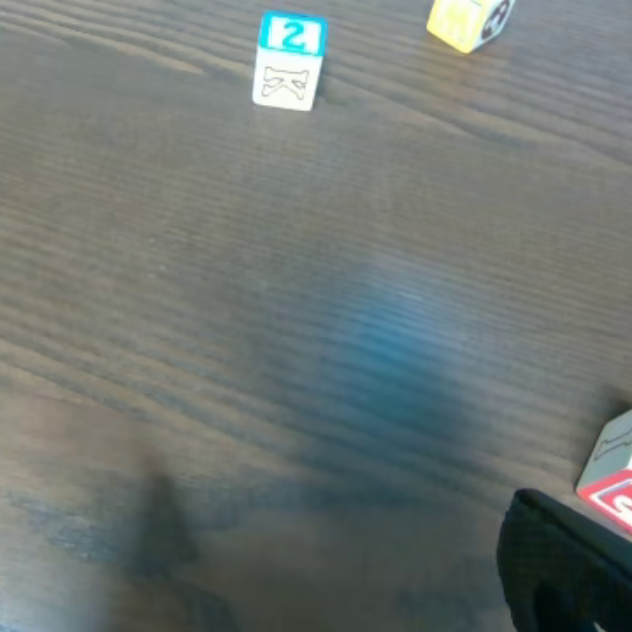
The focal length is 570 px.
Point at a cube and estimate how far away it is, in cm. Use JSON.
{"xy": [462, 34], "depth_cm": 30.3}
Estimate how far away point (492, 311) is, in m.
0.23
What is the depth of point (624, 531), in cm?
18.3
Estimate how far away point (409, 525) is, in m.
0.18
